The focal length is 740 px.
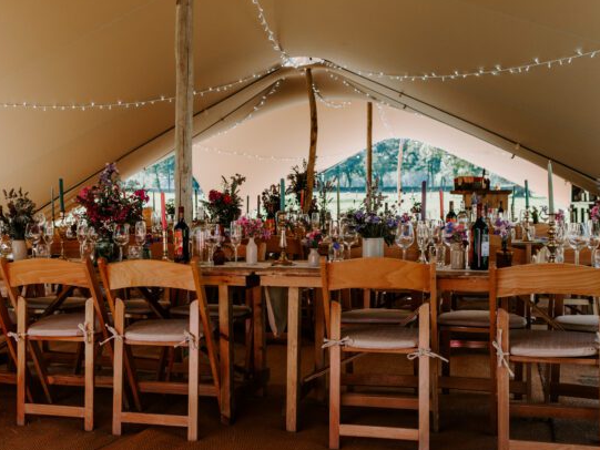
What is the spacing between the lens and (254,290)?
403 centimetres

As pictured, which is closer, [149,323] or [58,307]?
[149,323]

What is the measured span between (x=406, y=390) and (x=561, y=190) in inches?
414

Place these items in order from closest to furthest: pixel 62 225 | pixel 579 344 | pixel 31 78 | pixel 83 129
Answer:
pixel 579 344 → pixel 62 225 → pixel 31 78 → pixel 83 129

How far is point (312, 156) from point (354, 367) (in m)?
6.80

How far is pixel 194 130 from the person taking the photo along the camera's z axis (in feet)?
40.9

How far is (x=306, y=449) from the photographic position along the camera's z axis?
128 inches

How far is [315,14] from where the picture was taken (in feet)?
27.4

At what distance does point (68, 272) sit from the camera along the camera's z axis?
3314 millimetres

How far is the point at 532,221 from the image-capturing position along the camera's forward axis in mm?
7967

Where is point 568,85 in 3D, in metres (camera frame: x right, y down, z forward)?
(2.31, -1.20, 6.81)

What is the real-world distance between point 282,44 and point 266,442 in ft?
24.9

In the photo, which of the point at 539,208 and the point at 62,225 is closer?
the point at 62,225

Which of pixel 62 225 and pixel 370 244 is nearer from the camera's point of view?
pixel 370 244

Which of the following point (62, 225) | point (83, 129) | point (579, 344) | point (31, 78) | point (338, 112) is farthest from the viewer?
point (338, 112)

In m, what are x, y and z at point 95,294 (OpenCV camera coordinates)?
(-0.97, 0.33, 3.44)

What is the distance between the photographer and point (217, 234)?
404 centimetres

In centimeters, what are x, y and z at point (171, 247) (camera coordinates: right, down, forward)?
(-77, 14, 435)

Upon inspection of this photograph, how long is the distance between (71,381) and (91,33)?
4.25m

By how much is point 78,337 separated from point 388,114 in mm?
12524

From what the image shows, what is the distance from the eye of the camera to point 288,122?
622 inches

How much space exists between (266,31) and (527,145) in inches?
141

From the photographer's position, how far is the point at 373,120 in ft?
52.3
